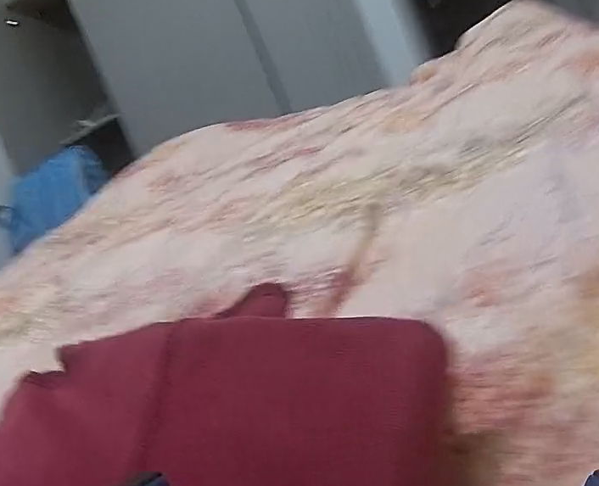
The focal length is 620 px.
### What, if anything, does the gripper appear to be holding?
Nothing appears to be held

### Work out how far the point at (247, 34) is from the point at (377, 244). (in meters) Digits only.
2.7

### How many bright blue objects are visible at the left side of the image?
One

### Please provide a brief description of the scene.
A folded maroon fabric item lies on a pale, floral-patterned cover, with grey panels and a blue object in the background.

### camera to the point at (189, 113) longer than camera to the garment near (277, 442)?
yes

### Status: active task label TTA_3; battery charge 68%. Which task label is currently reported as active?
TTA_3

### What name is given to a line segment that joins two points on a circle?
A line segment that joins two points on a circle is called a chord.

